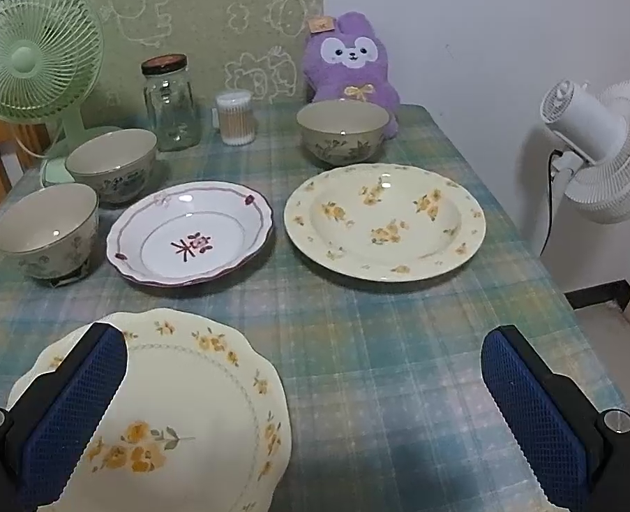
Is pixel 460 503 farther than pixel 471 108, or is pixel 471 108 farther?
pixel 471 108

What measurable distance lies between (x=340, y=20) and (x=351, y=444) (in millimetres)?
618

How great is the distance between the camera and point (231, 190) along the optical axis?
18.81 inches

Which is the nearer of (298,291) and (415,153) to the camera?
(298,291)

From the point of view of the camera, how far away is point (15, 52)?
0.39m

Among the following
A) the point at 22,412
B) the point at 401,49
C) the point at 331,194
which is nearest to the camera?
the point at 22,412

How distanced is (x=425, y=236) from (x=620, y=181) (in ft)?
1.47

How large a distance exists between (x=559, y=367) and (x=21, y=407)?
360 millimetres

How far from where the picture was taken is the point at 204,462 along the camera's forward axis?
26.0 cm

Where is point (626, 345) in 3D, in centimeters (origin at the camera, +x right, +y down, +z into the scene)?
(101.5, 32.6, 112.3)

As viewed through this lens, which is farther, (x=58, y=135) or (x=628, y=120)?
(x=58, y=135)

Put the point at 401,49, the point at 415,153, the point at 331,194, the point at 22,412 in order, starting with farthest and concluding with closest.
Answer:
the point at 401,49 → the point at 415,153 → the point at 331,194 → the point at 22,412

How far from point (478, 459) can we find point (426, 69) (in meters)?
0.67

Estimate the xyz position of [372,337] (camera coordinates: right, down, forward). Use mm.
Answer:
(48, 68, 352)

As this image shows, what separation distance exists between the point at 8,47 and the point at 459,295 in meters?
0.59

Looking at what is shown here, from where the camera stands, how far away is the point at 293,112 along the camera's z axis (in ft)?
2.33

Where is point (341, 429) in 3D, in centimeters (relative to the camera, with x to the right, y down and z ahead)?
(1.9, 12.3, 28.9)

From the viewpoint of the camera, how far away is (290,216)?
16.93 inches

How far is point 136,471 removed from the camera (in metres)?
0.25

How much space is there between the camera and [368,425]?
290mm

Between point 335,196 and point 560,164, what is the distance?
0.48 meters

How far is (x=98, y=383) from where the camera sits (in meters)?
0.09

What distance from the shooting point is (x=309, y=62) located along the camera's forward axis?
0.62 meters
